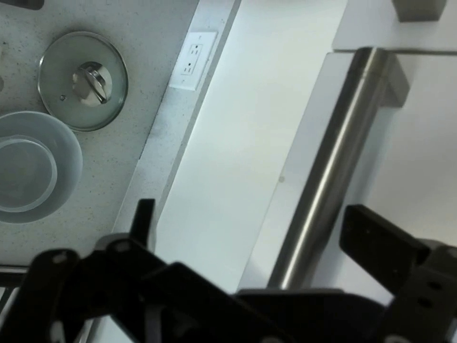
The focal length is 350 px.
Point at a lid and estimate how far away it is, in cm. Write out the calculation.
Position in the image: (82, 82)
Edge pixels: (44, 52), (121, 107)
Size in the image = √((121 - 44)² + (107 - 52)²) = 95 px
Actual size ≈ 17.0 cm
Distance = focal length · actual size / size in the image = 350 · 17.0 / 95 = 62.6 cm
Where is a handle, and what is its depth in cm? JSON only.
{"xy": [376, 86], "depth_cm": 14.1}
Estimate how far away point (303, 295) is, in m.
0.094
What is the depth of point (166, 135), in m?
0.735
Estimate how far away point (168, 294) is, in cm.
8.6
